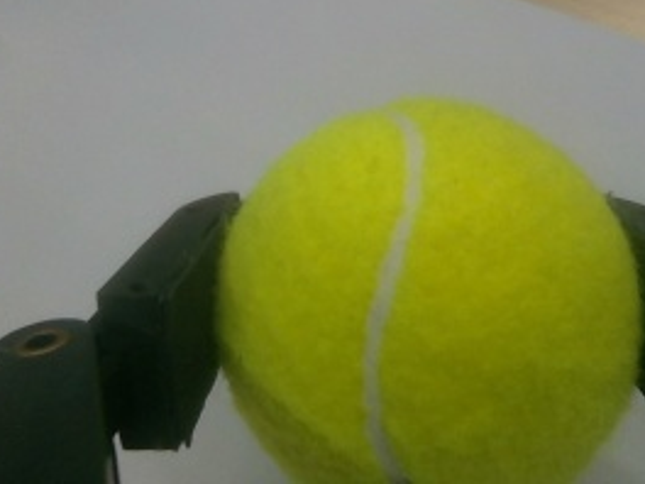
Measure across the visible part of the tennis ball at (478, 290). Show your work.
True size: about 6.0 cm
Opposite edges: (221, 290), (636, 290)
Size in pixels = 636 - 221 = 415 px
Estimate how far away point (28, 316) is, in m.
0.16
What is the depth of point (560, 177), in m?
0.08
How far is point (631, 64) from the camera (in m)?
0.23
